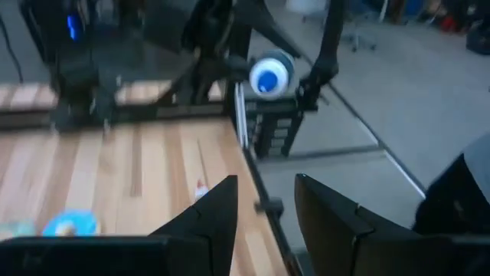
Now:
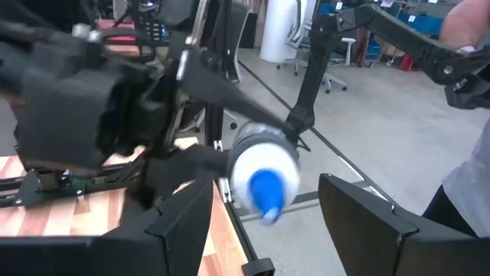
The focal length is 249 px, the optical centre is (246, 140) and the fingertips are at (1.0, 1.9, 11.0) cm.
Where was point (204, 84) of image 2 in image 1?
[248, 10]
